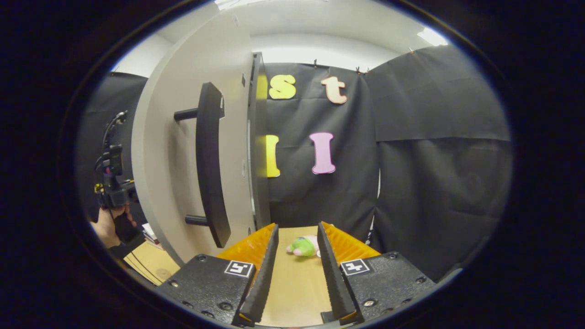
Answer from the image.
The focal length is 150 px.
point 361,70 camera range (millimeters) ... 900
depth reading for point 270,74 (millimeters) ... 908
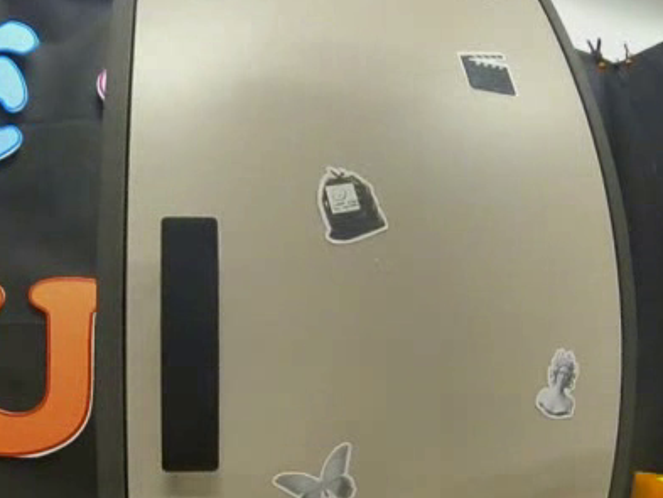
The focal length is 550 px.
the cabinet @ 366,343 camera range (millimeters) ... 301
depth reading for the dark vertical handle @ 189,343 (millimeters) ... 273
